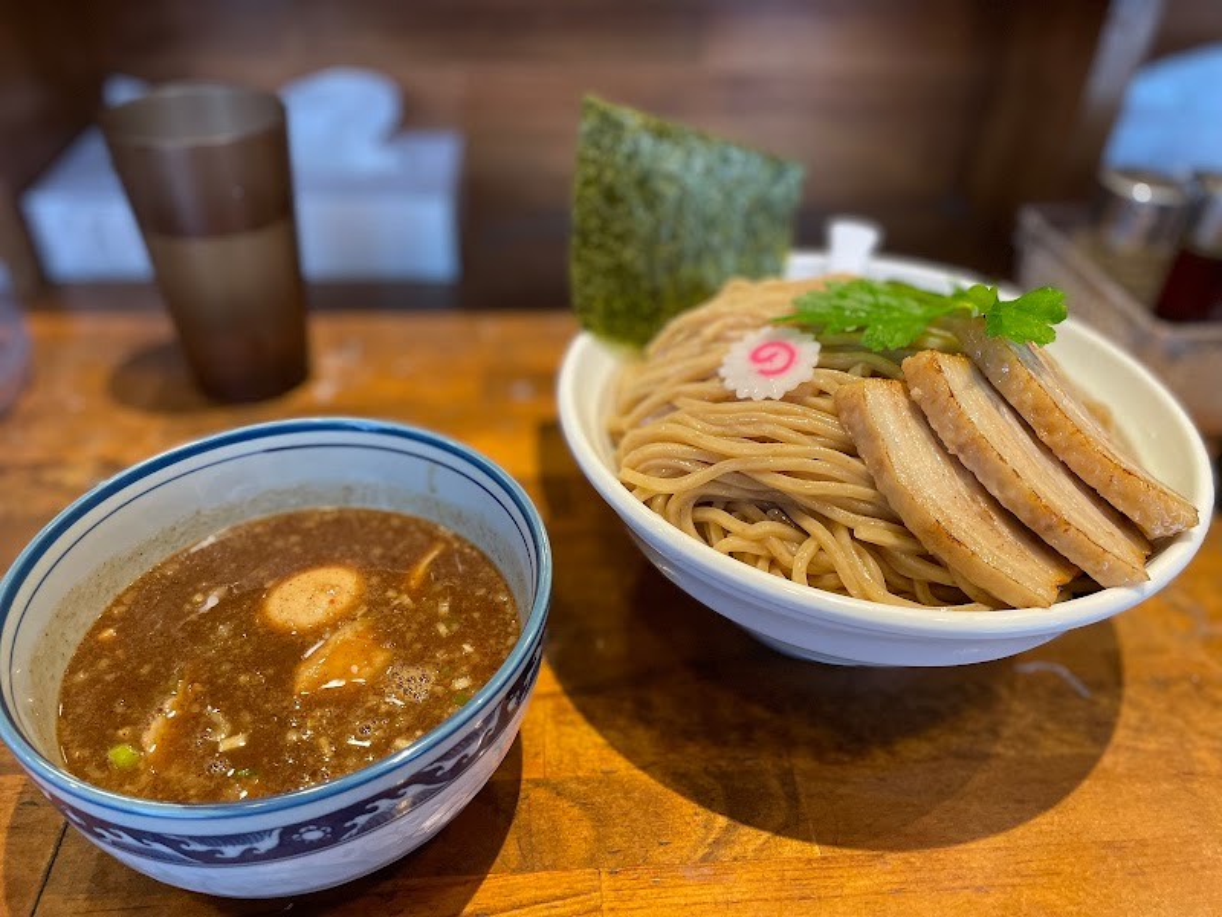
Query: How long is the brown drinking cup @ (217, 230) physically?
Result: ~5.1 inches.
Query: How long is the mitsuba sprig @ (921, 309) physically?
Result: ~3.4 inches.
Query: Give the depth of the pork belly slice @ (947, 499) relative to the camera.
Result: ~12.0 inches.
